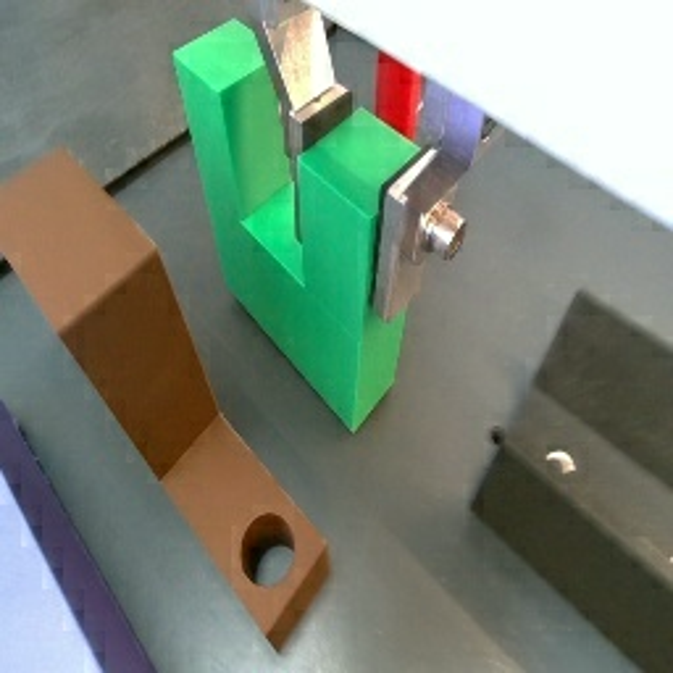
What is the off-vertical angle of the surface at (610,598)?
0 deg.
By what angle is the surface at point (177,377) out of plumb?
1 deg.
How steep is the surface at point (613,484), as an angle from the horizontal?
1 deg.
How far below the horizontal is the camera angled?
52 deg.
